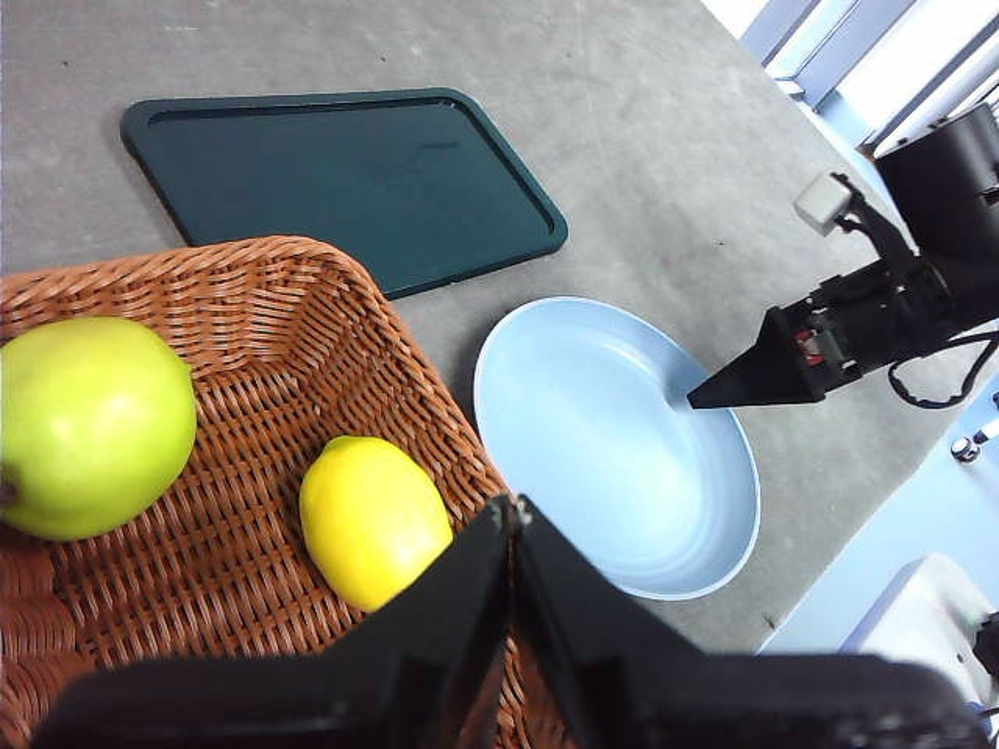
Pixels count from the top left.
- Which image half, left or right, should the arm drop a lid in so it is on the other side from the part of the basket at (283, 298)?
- right
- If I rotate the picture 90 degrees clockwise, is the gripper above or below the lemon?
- below
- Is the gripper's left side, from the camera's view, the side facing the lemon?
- yes
